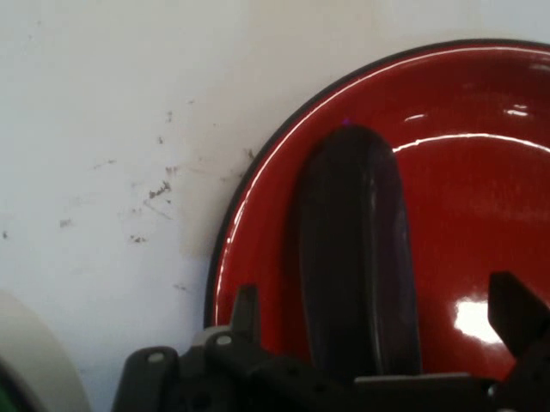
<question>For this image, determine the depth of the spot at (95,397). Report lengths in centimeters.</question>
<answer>Its depth is about 23.0 centimeters.</answer>
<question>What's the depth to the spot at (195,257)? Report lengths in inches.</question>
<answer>Maybe 9.7 inches.</answer>
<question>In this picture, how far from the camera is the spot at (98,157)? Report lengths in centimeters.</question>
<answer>The depth is 26.2 centimeters.</answer>
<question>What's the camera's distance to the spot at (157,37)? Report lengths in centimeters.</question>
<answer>Depth: 28.0 centimeters.</answer>
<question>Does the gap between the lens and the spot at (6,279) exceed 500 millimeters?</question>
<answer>no</answer>
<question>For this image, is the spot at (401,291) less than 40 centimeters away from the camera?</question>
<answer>yes</answer>
